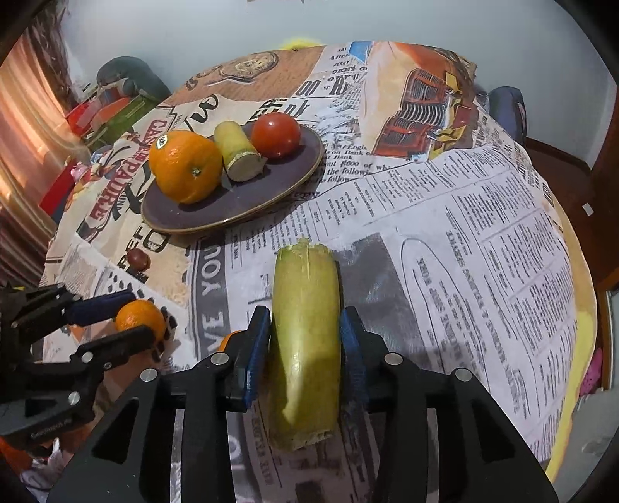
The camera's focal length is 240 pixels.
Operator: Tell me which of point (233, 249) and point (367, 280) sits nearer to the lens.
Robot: Point (367, 280).
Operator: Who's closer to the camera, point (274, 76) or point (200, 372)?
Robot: Point (200, 372).
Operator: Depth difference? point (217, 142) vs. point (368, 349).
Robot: 13.9 centimetres.
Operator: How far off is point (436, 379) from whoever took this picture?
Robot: 6.5 centimetres.
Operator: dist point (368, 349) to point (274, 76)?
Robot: 48.0 centimetres.
